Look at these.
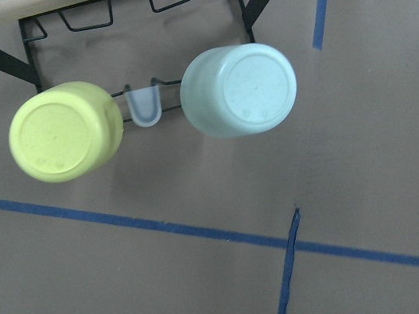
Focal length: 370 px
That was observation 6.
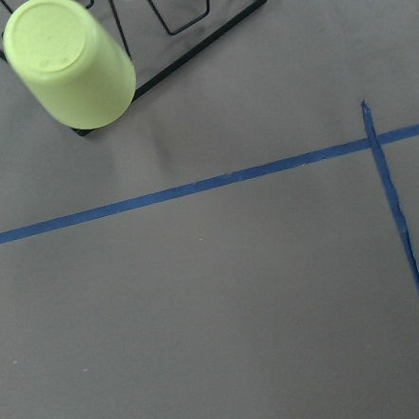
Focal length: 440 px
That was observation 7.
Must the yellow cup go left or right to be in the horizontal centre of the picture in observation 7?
right
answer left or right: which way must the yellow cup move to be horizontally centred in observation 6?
right
